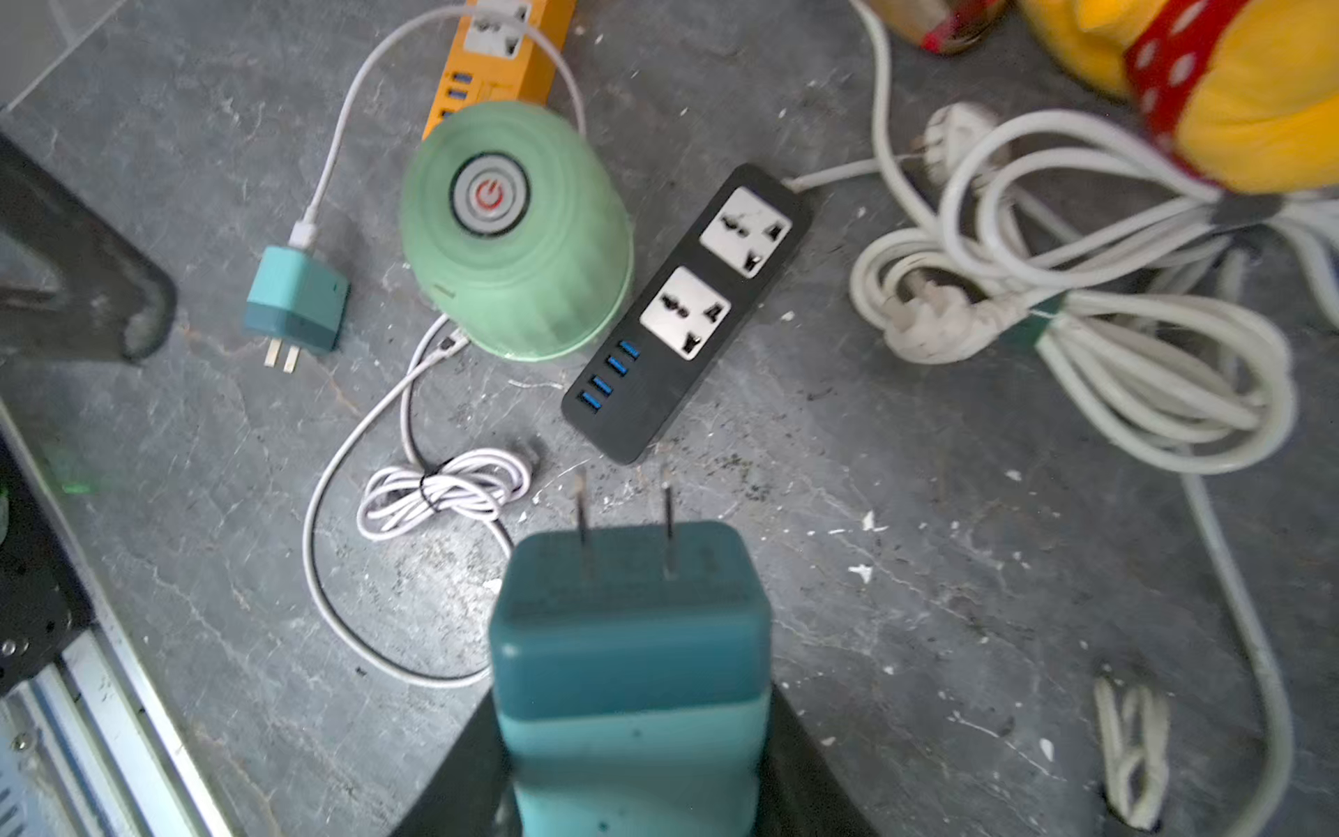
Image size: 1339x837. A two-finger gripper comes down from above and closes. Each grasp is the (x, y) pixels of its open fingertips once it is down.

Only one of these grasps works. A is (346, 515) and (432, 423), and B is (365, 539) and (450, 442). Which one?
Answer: B

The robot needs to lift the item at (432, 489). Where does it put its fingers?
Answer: [[446, 443], [455, 539]]

